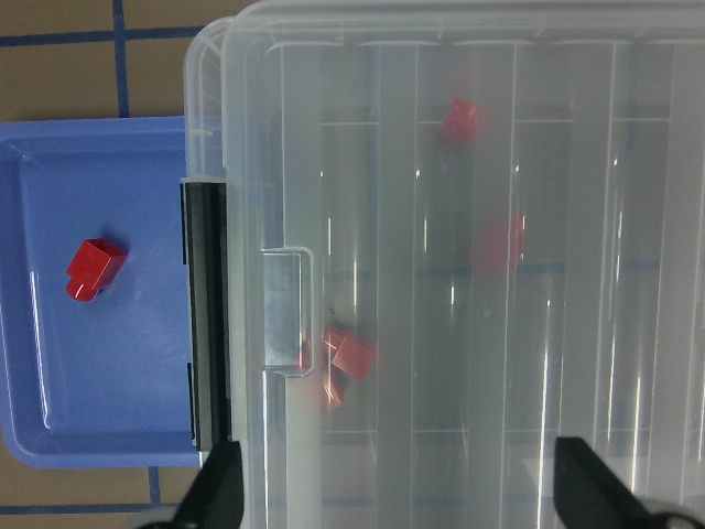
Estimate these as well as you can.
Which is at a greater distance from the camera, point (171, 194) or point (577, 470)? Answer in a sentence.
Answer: Of point (171, 194) and point (577, 470), the more remote from the camera is point (171, 194).
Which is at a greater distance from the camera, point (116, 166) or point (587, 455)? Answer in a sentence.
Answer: Of point (116, 166) and point (587, 455), the more remote from the camera is point (116, 166).
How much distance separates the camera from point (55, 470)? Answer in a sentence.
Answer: Seen from the camera, point (55, 470) lies at a depth of 0.520 m.
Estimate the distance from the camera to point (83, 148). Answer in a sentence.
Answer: The distance between the camera and point (83, 148) comes out to 0.479 m.
